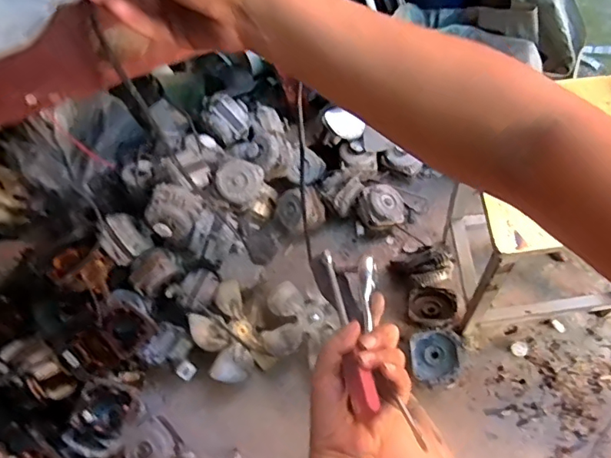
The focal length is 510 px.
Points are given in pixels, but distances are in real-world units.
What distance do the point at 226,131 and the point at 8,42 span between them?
0.60 m

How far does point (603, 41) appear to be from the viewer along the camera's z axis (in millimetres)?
1291

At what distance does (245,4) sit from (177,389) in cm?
81.4

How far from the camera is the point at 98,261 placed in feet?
3.21

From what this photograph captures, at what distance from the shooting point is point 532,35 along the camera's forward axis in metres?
1.00

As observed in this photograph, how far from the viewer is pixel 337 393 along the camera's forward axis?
0.42m

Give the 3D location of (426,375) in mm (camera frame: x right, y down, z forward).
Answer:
(211, 257, 854)

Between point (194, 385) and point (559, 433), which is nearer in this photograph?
point (559, 433)

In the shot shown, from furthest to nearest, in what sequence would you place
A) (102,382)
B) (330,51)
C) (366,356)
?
(102,382)
(366,356)
(330,51)

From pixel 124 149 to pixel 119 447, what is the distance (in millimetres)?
615

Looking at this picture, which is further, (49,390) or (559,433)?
(49,390)

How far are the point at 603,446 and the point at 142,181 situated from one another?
967mm

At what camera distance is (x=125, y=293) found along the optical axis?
3.339 ft

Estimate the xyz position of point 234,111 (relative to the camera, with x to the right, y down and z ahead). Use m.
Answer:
(-0.130, -0.233, 1.108)

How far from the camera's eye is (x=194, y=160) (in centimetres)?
104.1

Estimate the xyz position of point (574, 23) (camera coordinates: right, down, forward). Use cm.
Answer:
(54.1, -41.3, 98.3)

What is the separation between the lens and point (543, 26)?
998mm

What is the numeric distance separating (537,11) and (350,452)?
0.93 meters

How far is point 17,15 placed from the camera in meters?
0.51

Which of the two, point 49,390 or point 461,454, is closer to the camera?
point 461,454

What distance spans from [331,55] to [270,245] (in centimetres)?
77.2

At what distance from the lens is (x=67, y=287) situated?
0.96 m

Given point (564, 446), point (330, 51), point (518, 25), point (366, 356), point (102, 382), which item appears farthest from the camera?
point (518, 25)
